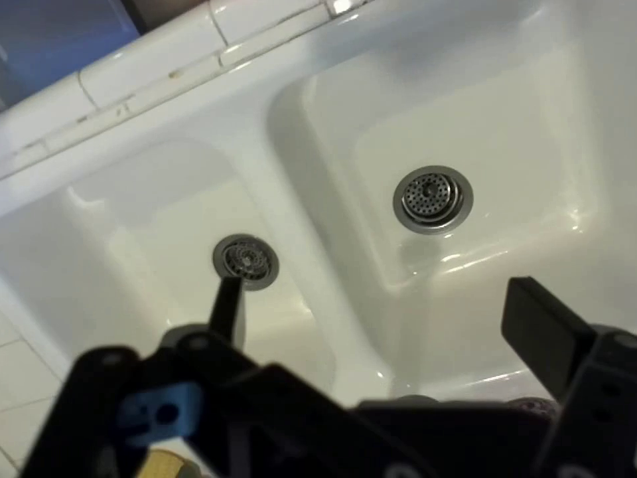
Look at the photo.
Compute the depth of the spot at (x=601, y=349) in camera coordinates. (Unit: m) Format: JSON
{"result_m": 0.117}
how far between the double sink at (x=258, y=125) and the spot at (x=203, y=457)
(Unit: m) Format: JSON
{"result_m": 0.425}
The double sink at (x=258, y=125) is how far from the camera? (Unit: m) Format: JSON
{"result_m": 0.499}
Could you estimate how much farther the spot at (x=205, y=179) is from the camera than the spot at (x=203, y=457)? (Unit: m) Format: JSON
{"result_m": 0.631}
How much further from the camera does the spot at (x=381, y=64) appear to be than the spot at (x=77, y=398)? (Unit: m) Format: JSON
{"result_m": 0.552}
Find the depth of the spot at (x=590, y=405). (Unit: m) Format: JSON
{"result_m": 0.090}
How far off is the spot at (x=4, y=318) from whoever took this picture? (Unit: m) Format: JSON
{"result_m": 0.641}
